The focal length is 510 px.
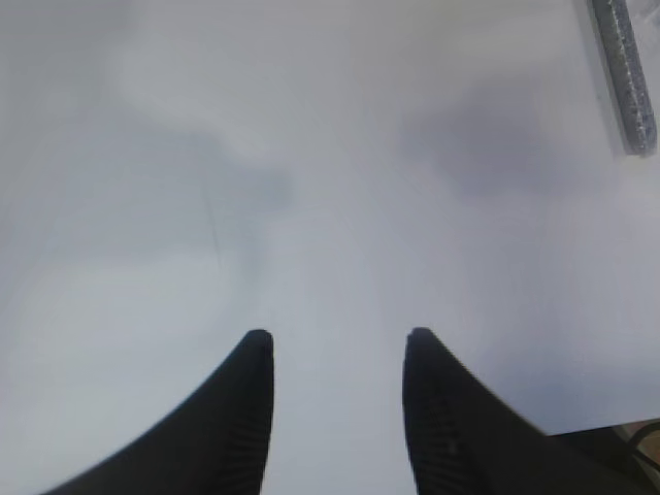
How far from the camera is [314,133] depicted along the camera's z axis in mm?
274

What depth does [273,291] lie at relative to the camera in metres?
0.275

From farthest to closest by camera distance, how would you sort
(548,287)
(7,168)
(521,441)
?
1. (548,287)
2. (7,168)
3. (521,441)

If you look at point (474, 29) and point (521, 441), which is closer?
point (521, 441)

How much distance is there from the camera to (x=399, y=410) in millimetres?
283

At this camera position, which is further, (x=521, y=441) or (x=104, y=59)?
(x=104, y=59)

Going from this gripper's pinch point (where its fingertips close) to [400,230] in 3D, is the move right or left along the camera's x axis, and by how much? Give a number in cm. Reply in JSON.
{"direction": "right", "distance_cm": 3.7}

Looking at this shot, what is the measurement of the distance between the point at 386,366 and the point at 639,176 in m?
0.178

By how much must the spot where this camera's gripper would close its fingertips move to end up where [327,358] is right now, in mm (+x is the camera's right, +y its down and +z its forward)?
(-4, 39, 158)

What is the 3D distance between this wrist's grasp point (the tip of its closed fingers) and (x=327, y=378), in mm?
166

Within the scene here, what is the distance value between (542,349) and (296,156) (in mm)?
175

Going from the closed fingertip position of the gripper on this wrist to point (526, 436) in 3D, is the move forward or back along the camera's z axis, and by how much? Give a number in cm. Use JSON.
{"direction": "back", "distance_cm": 4.5}

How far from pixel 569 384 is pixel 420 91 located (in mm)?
185

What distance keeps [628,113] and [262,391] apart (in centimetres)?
27.0

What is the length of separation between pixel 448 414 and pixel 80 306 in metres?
0.238

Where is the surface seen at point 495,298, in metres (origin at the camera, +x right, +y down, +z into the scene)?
(0.093, 0.038, 0.285)

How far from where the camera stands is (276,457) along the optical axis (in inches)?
10.96

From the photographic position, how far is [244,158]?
0.272 m

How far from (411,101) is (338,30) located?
5.5 cm

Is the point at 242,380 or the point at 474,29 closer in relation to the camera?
the point at 242,380

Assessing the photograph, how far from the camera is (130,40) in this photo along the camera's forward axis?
26.6 cm

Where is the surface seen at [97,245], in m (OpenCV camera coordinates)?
(-0.122, 0.008, 0.268)

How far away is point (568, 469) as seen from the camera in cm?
6.6

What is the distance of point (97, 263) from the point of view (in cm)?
26.8

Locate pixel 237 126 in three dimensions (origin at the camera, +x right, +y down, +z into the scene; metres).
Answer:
(-0.049, -0.055, 0.271)

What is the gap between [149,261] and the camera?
270 millimetres

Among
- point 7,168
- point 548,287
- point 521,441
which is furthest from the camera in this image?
point 548,287
